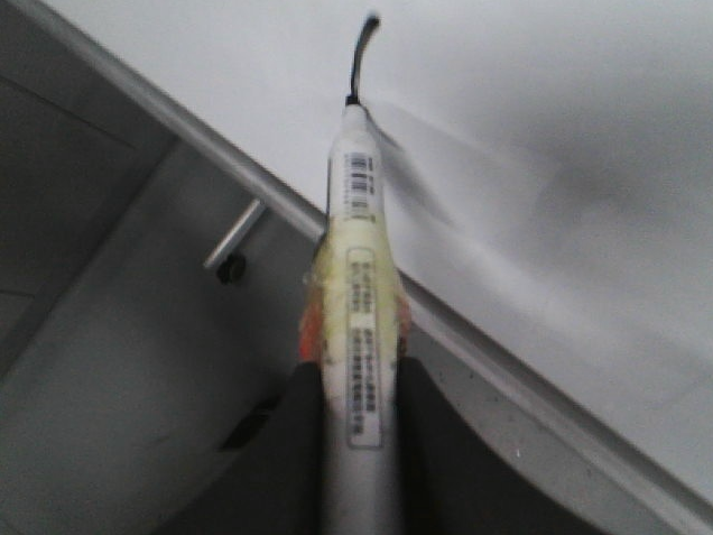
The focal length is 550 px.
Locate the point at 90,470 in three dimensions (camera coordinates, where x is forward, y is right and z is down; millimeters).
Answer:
(1287, -610, 464)

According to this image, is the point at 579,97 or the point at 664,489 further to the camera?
the point at 664,489

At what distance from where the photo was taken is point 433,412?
92mm

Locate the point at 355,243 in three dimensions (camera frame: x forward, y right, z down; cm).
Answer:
(12.0, 0.0, -0.5)

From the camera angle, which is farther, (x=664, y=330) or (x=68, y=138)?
(x=68, y=138)

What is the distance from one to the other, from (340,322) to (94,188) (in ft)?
4.544

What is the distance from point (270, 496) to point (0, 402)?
5.381 feet

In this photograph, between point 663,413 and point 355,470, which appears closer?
point 355,470

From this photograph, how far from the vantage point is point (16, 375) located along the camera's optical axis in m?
1.407

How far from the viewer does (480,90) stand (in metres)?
0.128

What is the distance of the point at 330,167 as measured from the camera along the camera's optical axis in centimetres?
14.0

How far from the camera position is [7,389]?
1.411 meters

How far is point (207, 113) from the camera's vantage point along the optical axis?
0.233 m

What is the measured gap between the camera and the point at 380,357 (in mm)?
106

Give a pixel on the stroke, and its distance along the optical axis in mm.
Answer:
[363,39], 144 mm

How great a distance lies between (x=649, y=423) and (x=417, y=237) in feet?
0.287

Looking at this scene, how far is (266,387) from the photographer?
1162 millimetres

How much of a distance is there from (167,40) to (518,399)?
191 millimetres
